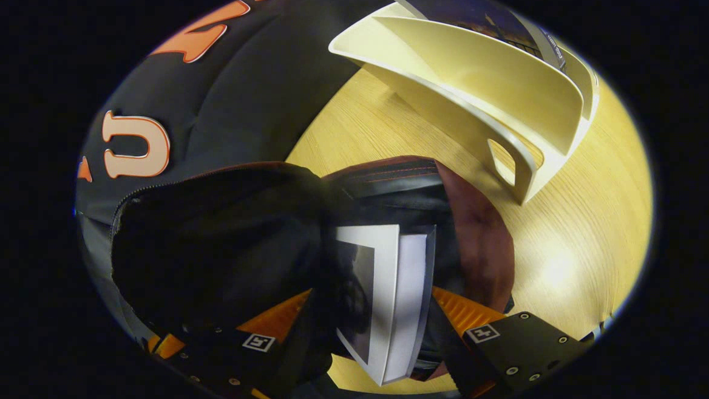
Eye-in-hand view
- Please tell me whether pixel (310, 318) or pixel (397, 103) is farther from the camera.
= pixel (397, 103)
- Please tell me whether pixel (304, 107) or pixel (271, 325) is farther from the camera.
= pixel (304, 107)
- Please tell me whether pixel (278, 90) or pixel (479, 313) is farther from the camera.
= pixel (278, 90)
- Estimate how far from the lens pixel (483, 177) is. I need it in cm. Just the number.
= 21.5
- Give an estimate of the distance between pixel (310, 318) and pixel (479, 313). I need it in cm. Just the number.
= 10.8
- Pixel (271, 325) is how far from pixel (397, 103)? I need it in cm. Just the number.
= 41.6
- Checking: how far is pixel (304, 107) from pixel (483, 177)? I need it in cm. Just the number.
= 47.4
